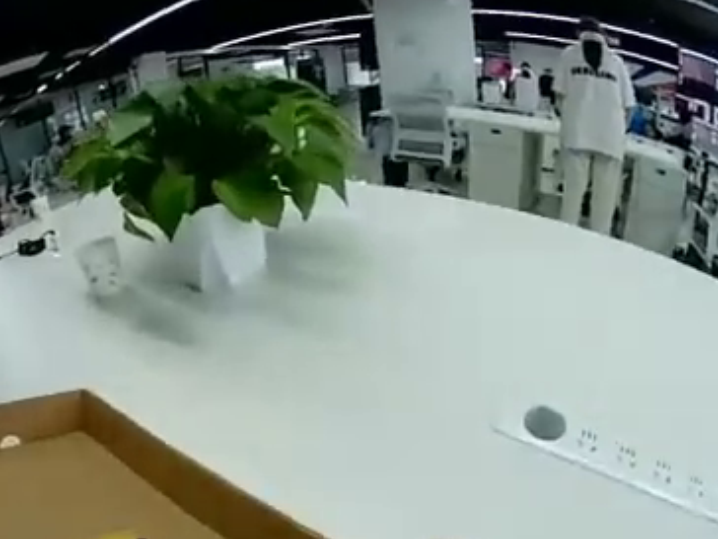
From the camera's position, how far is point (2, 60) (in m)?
3.32

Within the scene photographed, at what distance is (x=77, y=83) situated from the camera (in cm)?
466.0

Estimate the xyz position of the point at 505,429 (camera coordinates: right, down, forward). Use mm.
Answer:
(131, 129, 324)

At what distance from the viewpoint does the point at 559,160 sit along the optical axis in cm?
251.5

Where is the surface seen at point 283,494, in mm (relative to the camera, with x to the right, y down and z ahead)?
(-52, 163, 268)

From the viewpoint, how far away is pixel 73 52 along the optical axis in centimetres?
429.3

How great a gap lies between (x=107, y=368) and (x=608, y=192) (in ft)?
8.80

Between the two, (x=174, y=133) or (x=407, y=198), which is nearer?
(x=174, y=133)

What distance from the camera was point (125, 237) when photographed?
0.82 meters

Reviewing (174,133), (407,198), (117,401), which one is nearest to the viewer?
(117,401)

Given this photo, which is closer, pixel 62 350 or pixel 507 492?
pixel 507 492

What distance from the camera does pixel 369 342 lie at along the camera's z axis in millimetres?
439

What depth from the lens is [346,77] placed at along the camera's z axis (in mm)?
5566

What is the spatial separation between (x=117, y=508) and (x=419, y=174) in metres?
3.51

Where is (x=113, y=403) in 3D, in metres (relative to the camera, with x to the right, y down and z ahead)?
(-0.244, 0.128, 0.349)

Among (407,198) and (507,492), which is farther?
(407,198)

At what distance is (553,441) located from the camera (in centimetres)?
31.0

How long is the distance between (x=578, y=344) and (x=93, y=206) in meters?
1.37

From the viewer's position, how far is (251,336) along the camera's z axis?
454 mm

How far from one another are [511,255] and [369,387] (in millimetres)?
385

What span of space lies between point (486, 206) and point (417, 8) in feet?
15.60

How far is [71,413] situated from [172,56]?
6516 mm

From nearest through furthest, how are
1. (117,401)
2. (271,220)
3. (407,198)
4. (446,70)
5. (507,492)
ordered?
1. (507,492)
2. (117,401)
3. (271,220)
4. (407,198)
5. (446,70)
